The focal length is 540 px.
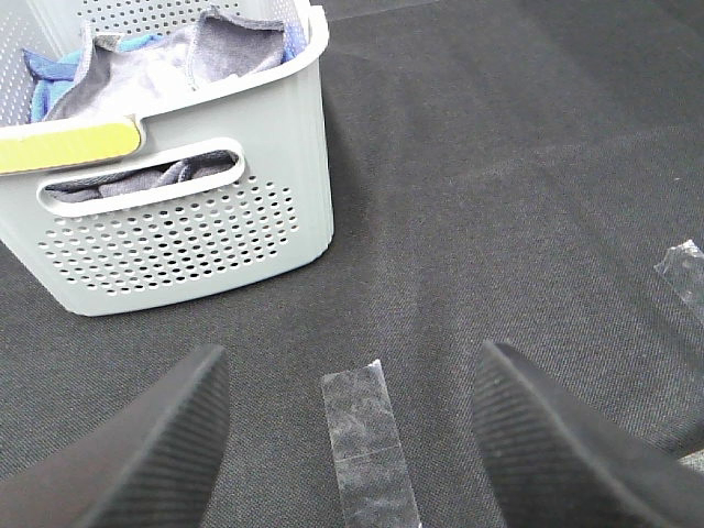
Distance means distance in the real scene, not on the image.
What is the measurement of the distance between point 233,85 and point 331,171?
0.781 ft

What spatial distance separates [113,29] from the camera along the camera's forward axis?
0.601 m

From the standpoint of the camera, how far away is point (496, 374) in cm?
10.6

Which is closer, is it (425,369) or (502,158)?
(425,369)

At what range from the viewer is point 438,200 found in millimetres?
494

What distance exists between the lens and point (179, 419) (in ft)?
0.291

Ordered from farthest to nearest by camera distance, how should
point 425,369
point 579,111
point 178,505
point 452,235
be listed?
point 579,111 → point 452,235 → point 425,369 → point 178,505

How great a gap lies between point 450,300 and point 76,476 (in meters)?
0.371

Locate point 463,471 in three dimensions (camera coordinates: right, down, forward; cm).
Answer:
(7.1, 14.4, 34.0)

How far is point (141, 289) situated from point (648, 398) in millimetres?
361

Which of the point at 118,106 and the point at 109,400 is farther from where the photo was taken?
the point at 118,106

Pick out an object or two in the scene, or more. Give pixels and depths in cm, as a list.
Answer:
- towel (226, 45): 51.0 cm
- hole-dotted basket (198, 242): 38.4 cm
- cloth (43, 101): 49.8 cm

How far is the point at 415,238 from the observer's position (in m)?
0.467

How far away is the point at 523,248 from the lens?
1.481 ft

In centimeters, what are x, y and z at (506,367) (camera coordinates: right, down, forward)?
(3.0, 2.4, 10.4)

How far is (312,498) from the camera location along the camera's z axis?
33.6cm

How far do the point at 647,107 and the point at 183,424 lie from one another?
1.965 ft

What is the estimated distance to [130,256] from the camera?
0.378 m
